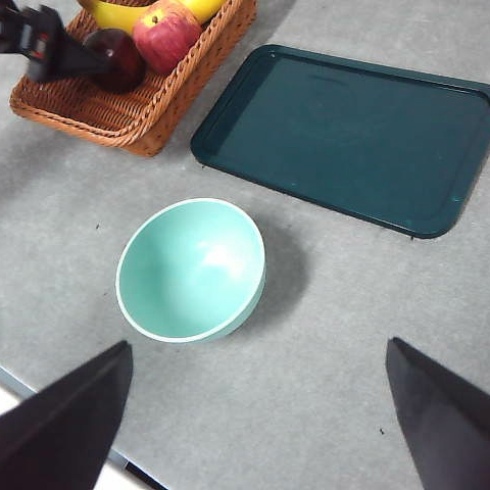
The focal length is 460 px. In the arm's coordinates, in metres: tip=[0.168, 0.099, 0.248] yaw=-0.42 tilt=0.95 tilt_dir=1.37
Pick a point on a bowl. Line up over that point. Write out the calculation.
Bowl: at (192, 270)
Going straight down, the gripper lands at: (358, 458)
Gap right in the picture ≈ -0.128 m
Gap up in the picture ≈ 0.154 m
Picture right, in the arm's axes = (cos(yaw), sin(yaw)) = (cos(-0.42), sin(-0.42)) = (0.913, -0.408)
Picture up, in the arm's axes = (-sin(yaw), cos(yaw)) = (0.408, 0.913)
Move = gap right × picture right + gap up × picture up = -0.128 × (0.913, -0.408) + 0.154 × (0.408, 0.913) = (-0.054, 0.193) m
New position = tip + move = (0.168, 0.099) + (-0.054, 0.193) = (0.114, 0.292) m
Length of the move = √((-0.054)² + 0.193²) = 0.200 m
Already lined up (within 0.02 m)? 0.200 ≥ 0.02, so no
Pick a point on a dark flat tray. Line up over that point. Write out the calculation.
Dark flat tray: at (348, 138)
Going straight down, the gripper lands at: (358, 458)
Gap right in the picture ≈ 0.022 m, ignoring height (the point only appears left of the landing spot because of the viewpoint)
Gap up in the picture ≈ 0.270 m
Picture right, in the arm's axes = (cos(yaw), sin(yaw)) = (cos(-0.42), sin(-0.42)) = (0.913, -0.408)
Picture up, in the arm's axes = (-sin(yaw), cos(yaw)) = (0.408, 0.913)
Move = gap right × picture right + gap up × picture up = 0.022 × (0.913, -0.408) + 0.270 × (0.408, 0.913) = (0.130, 0.238) m
New position = tip + move = (0.168, 0.099) + (0.130, 0.238) = (0.298, 0.337) m
Length of the move = √(0.130² + 0.238²) = 0.271 m
Already lined up (within 0.02 m)? 0.271 ≥ 0.02, so no
